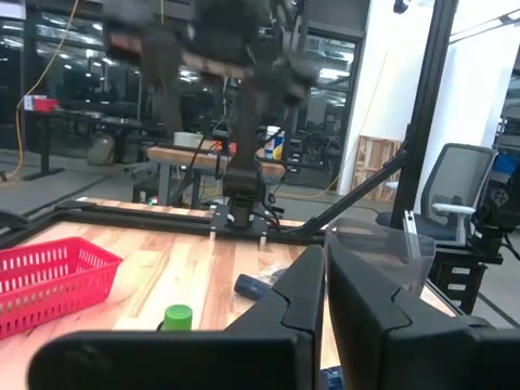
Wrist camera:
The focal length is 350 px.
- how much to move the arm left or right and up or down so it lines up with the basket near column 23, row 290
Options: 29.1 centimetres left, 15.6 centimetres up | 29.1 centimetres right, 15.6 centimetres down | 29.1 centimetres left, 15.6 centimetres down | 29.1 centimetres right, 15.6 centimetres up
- 29.1 centimetres left, 15.6 centimetres down
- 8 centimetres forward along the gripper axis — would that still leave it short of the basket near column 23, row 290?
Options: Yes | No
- Yes
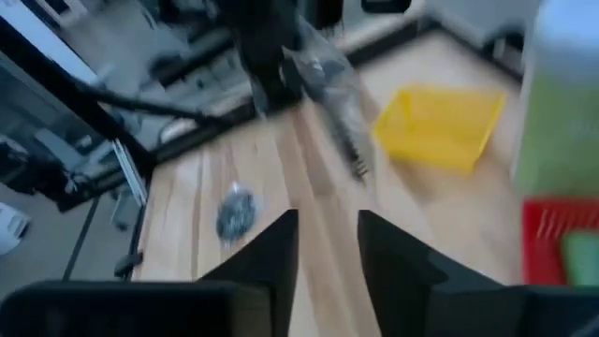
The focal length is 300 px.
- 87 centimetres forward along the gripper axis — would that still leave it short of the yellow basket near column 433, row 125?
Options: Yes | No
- No
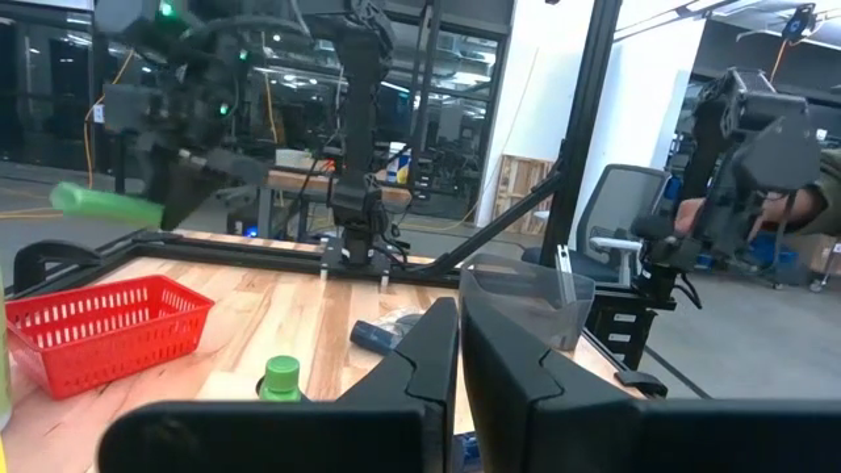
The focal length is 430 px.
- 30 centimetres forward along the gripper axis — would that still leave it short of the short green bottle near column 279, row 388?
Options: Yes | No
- No
